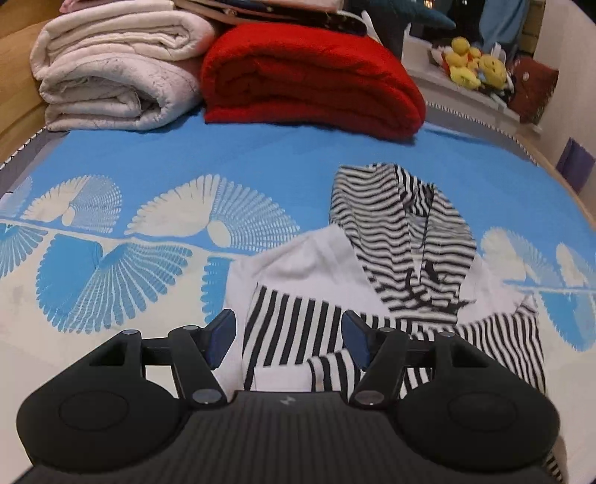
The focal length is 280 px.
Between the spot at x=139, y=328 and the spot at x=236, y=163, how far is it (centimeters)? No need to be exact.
36 cm
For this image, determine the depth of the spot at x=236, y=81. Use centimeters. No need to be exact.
54 cm
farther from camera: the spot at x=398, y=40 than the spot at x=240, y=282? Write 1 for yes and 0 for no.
1
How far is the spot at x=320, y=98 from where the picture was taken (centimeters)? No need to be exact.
58 cm
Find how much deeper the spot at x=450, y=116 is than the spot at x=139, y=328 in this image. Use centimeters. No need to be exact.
66 cm
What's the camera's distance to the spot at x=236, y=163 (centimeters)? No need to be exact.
51 cm
